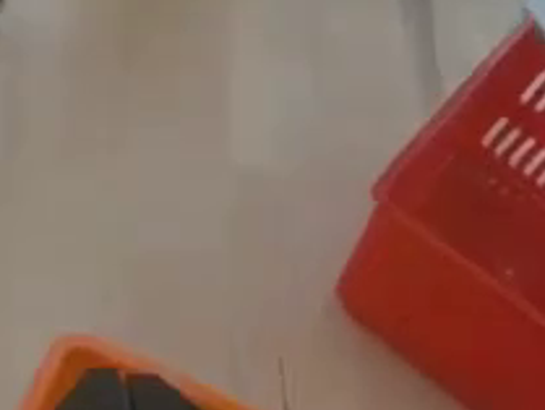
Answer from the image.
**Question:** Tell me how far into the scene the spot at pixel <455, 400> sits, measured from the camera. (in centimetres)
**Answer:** 32.5 centimetres

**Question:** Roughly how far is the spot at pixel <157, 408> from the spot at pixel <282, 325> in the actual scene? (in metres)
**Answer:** 0.222 metres

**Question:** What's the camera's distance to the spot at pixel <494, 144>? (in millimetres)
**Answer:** 417 millimetres

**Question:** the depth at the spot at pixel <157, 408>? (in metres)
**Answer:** 0.093 metres

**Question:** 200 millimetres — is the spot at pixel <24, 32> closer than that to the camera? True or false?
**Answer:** false

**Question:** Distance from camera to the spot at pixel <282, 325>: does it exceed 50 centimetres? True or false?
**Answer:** false

